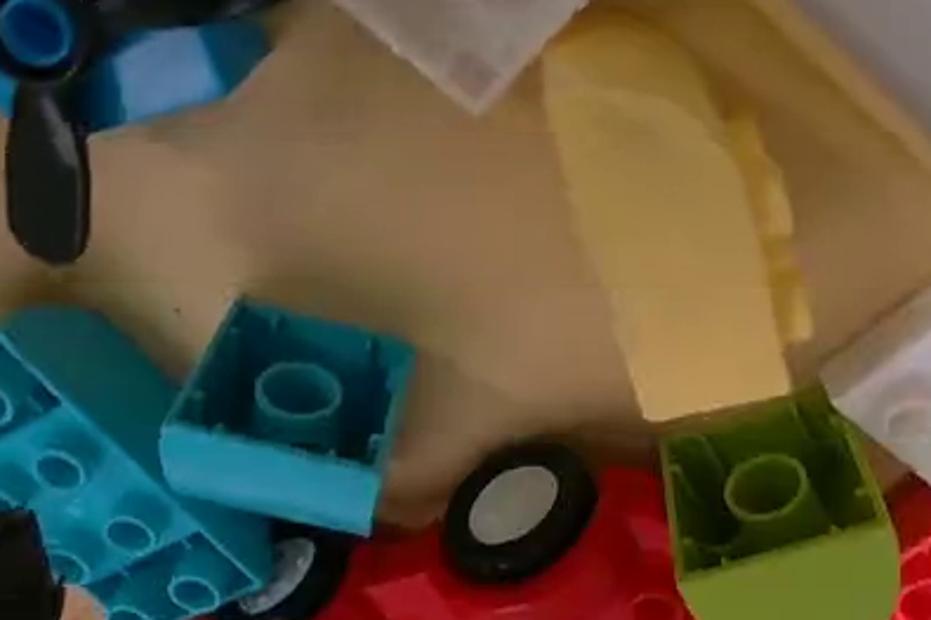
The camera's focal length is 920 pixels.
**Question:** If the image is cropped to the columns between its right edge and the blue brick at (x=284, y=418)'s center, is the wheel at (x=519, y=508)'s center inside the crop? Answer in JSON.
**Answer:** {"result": "yes"}

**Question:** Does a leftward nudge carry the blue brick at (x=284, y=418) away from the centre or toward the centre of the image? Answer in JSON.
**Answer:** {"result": "away from the centre"}

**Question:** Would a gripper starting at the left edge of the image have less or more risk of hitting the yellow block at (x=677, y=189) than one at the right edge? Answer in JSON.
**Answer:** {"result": "less"}

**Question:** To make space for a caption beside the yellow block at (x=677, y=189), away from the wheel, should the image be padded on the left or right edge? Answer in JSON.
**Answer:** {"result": "right"}

